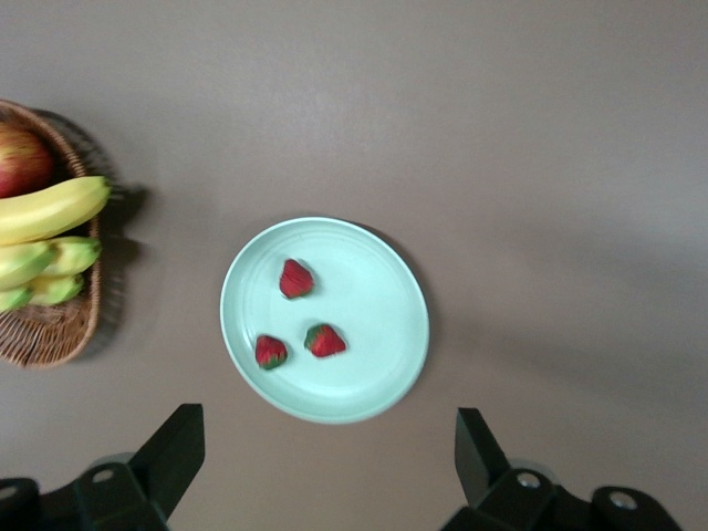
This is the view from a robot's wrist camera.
Find the depth of point [427, 393].
[A] 59.9 cm
[B] 28.7 cm
[C] 41.5 cm
[D] 19.9 cm
[C]
Find the depth of point [345, 169].
[A] 26.2 cm
[B] 18.0 cm
[C] 38.3 cm
[D] 12.3 cm
[C]
Find the depth of point [646, 455].
[A] 38.5 cm
[B] 8.5 cm
[C] 18.1 cm
[A]
Find the depth of point [328, 97].
[A] 37.1 cm
[B] 76.0 cm
[A]
Find the depth of point [228, 324].
[A] 71.0 cm
[B] 204.7 cm
[C] 120.5 cm
[D] 41.8 cm
[D]
